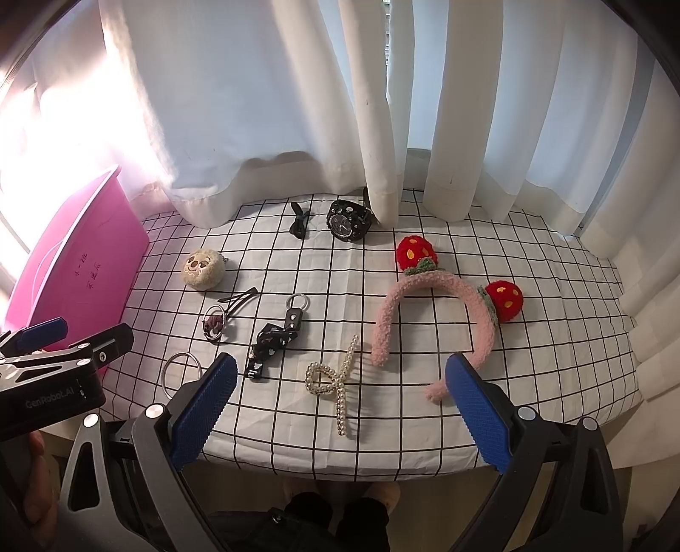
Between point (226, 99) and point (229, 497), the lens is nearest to point (226, 99).
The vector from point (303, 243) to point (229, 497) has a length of 1.034 metres.
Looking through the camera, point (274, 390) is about 0.286 metres away.
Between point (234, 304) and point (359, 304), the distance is 0.176 metres.
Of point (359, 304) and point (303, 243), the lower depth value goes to point (359, 304).
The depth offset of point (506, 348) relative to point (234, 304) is -0.060 metres.
